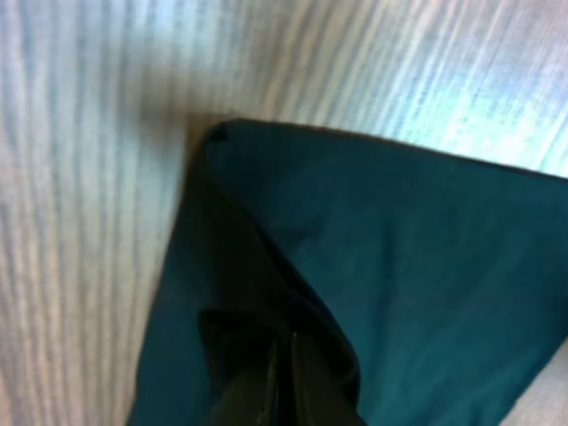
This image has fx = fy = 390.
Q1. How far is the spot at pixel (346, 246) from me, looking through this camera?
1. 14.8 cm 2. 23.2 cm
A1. 2

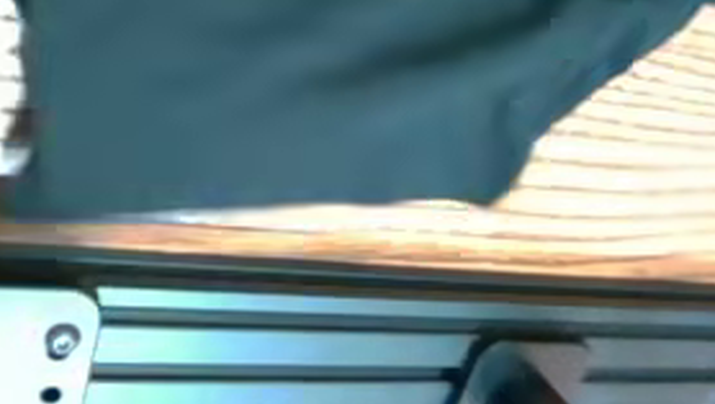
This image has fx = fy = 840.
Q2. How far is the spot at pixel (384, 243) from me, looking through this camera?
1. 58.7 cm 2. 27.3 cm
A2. 2

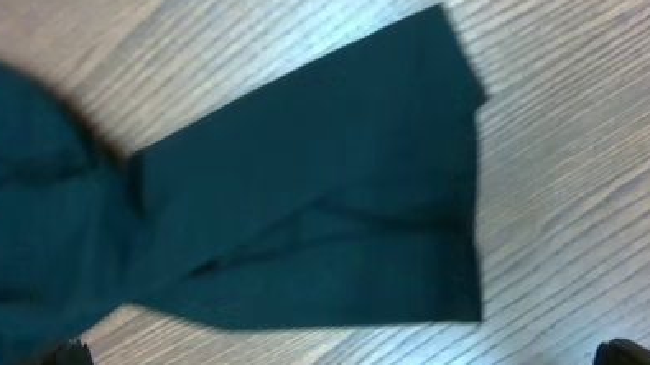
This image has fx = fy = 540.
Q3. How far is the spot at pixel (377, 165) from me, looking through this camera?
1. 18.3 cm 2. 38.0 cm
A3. 2

